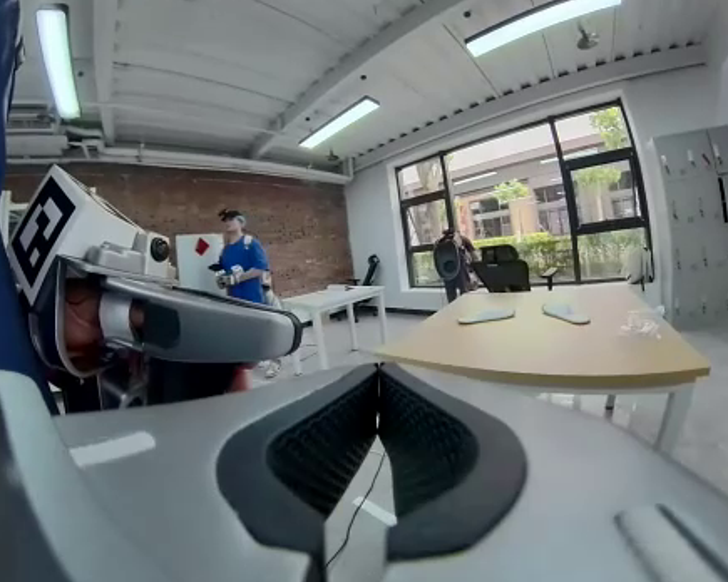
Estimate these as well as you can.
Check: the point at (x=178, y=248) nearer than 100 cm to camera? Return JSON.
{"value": false}
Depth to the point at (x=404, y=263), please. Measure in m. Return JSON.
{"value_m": 4.124}
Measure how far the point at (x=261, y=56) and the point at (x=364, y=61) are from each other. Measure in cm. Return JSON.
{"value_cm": 85.8}
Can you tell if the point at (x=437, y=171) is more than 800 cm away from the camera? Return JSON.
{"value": false}
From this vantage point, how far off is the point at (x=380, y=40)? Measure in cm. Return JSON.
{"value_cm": 129.3}
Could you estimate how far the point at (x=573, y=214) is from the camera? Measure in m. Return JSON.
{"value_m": 2.325}
